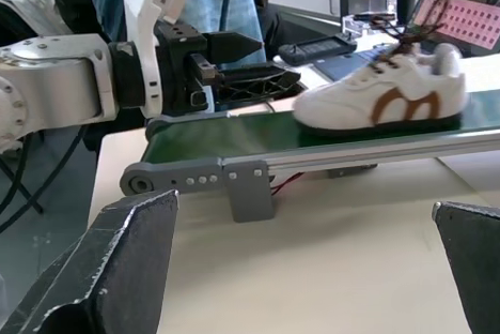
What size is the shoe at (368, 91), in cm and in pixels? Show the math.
Actual span ≈ 14.8 cm
Edge pixels: (298, 97), (465, 85)
Span in the image = √((465 − 298)² + (97 − 85)²) = 167 px
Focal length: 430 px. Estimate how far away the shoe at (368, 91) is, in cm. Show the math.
Distance from the camera = focal length × actual span / span in the image = 430 × 14.8 / 167 = 38.1 cm
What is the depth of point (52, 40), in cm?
28.1
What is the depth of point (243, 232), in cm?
38.8
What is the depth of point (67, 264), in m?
0.064
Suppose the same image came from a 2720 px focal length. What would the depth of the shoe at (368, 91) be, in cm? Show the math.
Distance from the camera = focal length × actual span / span in the image = 2720 × 14.8 / 167 = 241.1 cm
